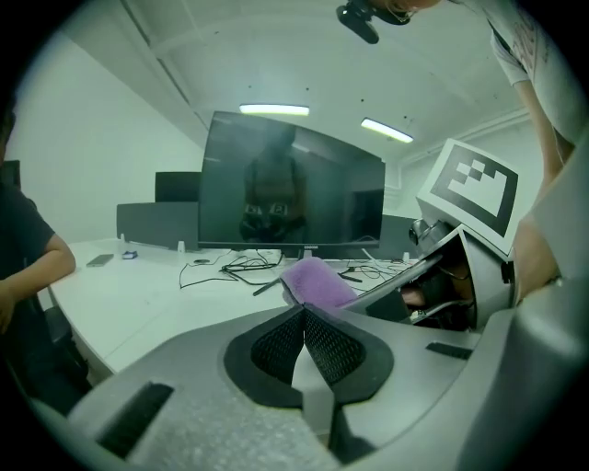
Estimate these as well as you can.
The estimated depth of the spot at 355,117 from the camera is 228.6 cm.
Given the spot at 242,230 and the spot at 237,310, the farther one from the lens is the spot at 242,230.
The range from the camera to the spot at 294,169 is 36.0 cm.
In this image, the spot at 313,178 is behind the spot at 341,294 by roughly 25.7 cm.
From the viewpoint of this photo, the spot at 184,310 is 20.8 cm away.
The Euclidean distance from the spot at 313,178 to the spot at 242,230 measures 24.2 cm.
